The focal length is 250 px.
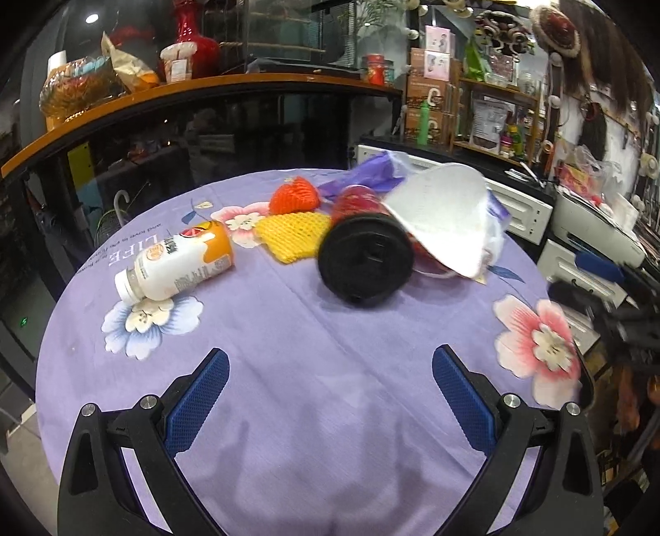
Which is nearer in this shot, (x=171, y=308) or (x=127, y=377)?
(x=127, y=377)

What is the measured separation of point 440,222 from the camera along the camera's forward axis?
9.73 inches

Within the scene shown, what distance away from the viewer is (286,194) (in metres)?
0.36

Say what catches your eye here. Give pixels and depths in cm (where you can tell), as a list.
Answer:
- bent white paper plate (441, 219): 24.7 cm
- orange-edged shelf (206, 87): 43.8 cm
- purple flowered cloth (330, 330): 21.9 cm
- yellow foam net (293, 233)
- orange foam net (295, 196)
- black lid (365, 264): 20.6 cm

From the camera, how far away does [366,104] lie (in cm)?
122.7

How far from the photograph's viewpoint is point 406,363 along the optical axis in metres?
0.19

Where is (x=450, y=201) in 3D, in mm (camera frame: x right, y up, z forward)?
(129, 81, 243)

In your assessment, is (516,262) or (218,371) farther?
(516,262)

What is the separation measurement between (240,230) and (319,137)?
136.9 cm

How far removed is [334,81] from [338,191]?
669 mm

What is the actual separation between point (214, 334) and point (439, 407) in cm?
19.9

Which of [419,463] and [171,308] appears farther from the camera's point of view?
[171,308]

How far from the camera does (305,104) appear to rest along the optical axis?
140.0cm

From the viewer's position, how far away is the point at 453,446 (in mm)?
131

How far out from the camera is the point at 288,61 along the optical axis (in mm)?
617

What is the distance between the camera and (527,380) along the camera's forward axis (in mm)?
163

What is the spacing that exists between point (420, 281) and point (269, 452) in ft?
0.74

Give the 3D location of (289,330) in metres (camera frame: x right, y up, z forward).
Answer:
(-0.036, -0.048, 0.218)
